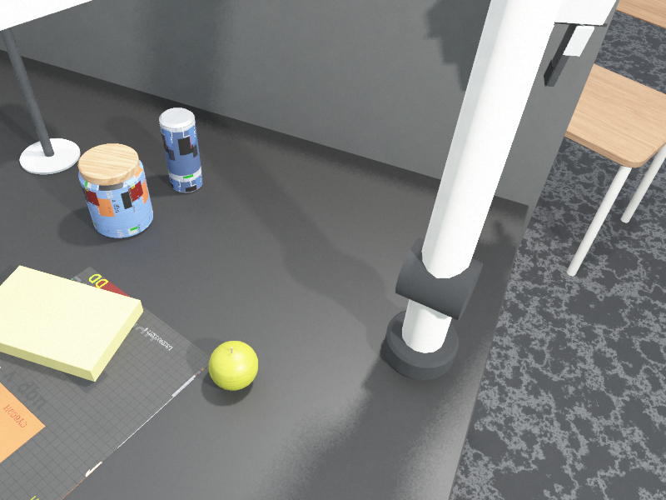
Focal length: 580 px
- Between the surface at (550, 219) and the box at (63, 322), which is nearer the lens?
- the box at (63, 322)
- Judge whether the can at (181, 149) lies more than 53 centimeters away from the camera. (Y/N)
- Y
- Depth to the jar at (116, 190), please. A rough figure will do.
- about 82 centimeters
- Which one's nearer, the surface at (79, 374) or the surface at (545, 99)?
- the surface at (79, 374)
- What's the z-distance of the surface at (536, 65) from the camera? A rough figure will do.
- about 49 centimeters
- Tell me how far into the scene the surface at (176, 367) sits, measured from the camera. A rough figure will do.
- about 73 centimeters
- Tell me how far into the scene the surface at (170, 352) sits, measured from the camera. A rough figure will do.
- about 75 centimeters
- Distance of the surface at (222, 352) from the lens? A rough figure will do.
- about 69 centimeters
